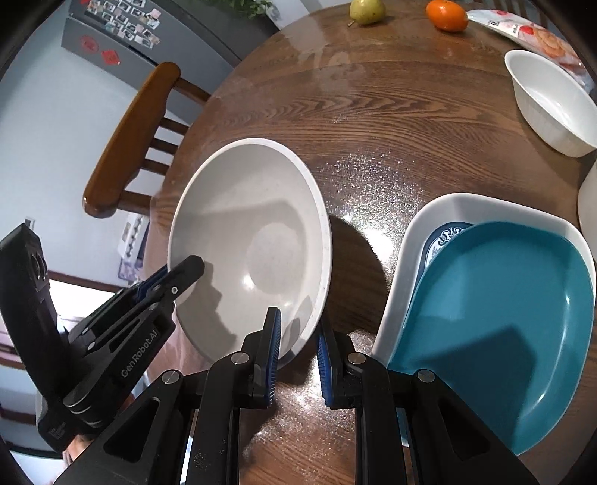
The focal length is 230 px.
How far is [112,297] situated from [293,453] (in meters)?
0.198

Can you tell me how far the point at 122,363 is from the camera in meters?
0.074

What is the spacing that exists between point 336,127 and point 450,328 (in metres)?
0.190

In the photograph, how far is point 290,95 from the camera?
0.238 metres

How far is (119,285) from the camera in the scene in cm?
141.6

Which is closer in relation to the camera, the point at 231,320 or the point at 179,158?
the point at 231,320

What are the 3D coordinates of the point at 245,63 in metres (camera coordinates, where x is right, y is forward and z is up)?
(-0.106, 0.348, 0.398)

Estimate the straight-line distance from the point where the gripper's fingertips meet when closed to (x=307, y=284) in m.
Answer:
0.029

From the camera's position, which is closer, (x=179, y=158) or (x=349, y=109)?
(x=349, y=109)

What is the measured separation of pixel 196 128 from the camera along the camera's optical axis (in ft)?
1.146

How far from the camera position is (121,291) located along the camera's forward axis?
6.10 inches

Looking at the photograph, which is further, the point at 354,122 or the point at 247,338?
the point at 354,122

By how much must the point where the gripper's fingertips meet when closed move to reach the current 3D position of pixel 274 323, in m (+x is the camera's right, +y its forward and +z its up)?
(-0.012, -0.022, 0.004)

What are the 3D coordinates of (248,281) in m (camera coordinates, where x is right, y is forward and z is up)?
(-0.039, 0.184, -0.021)

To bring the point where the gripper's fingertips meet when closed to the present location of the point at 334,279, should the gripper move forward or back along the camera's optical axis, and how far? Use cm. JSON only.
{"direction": "forward", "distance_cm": 3.1}

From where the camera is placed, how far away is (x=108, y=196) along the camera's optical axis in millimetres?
298

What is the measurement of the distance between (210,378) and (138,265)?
1744 millimetres

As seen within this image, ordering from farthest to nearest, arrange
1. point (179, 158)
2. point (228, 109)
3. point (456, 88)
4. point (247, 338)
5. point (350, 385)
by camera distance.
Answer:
point (179, 158) > point (228, 109) > point (456, 88) > point (247, 338) > point (350, 385)

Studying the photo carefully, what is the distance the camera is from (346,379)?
73 mm

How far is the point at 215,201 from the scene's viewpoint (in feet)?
0.554

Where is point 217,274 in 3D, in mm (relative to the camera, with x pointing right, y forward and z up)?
(-65, 182, -16)

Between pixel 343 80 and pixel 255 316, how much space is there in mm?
261

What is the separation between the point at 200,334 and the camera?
0.496 ft

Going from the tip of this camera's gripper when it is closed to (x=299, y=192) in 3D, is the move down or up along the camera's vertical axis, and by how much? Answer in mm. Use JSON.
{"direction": "up", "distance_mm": 76}

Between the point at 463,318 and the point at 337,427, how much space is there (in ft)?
0.373

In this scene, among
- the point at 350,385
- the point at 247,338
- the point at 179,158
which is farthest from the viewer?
the point at 179,158

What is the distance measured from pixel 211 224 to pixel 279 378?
135 mm
